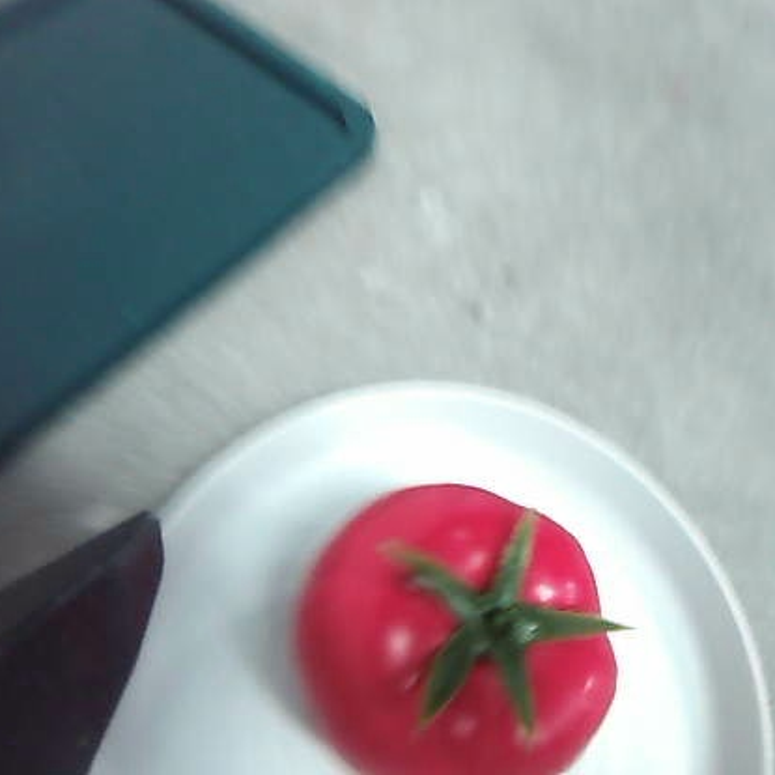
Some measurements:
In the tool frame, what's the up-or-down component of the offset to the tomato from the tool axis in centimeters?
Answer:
6.7 cm down
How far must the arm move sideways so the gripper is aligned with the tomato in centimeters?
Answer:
0.8 cm left
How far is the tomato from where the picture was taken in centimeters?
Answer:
19.2 cm
